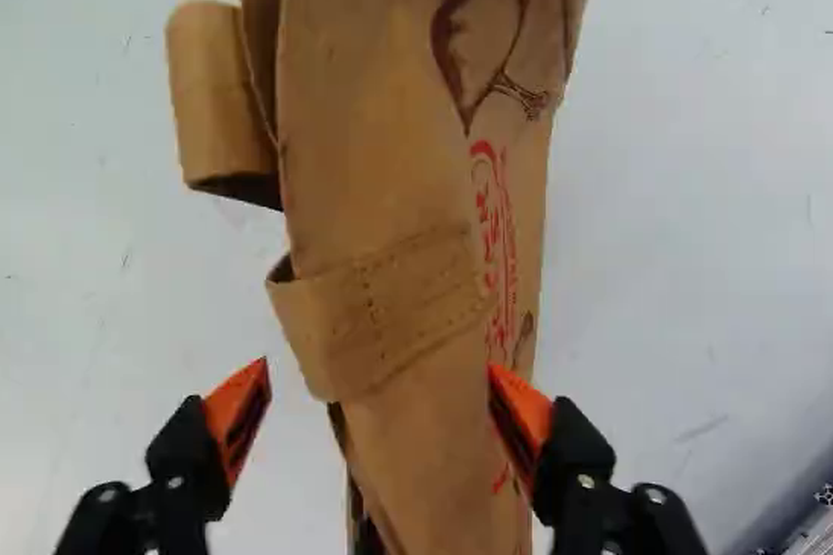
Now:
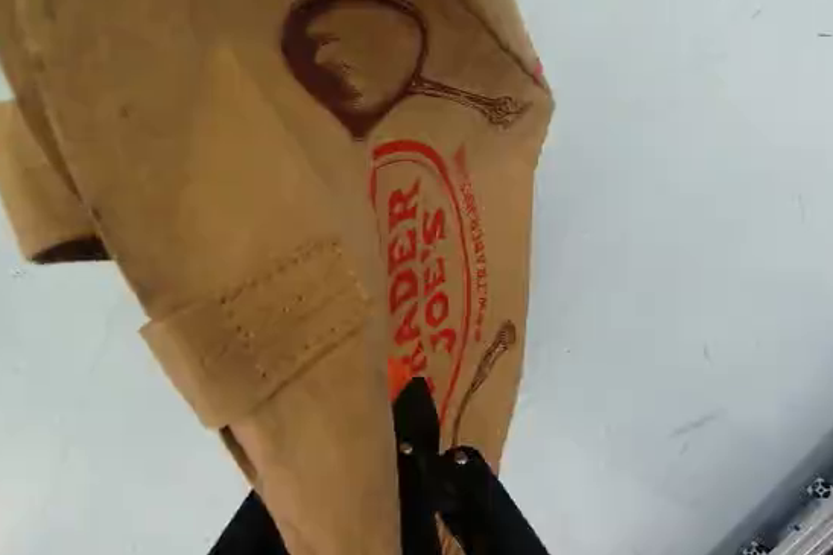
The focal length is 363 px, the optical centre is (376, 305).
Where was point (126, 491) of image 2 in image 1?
hidden
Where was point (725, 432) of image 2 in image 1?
[731, 438]
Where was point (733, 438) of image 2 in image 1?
[739, 444]
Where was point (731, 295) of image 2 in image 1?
[738, 299]
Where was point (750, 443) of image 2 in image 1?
[756, 449]
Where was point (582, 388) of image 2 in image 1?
[586, 393]
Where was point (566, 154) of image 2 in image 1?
[569, 155]
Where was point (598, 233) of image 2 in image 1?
[602, 235]
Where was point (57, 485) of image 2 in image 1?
[51, 491]
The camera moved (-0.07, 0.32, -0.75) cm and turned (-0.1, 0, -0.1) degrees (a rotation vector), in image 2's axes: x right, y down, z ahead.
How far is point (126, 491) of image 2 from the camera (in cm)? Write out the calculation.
Same point in image 1: hidden, so can't triangulate
Depth by eye ~ 47.5 cm
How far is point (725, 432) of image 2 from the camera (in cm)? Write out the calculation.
Same point in image 1: (731, 438)
Lens distortion: too large to triangulate
Depth by eye ~ 37.1 cm
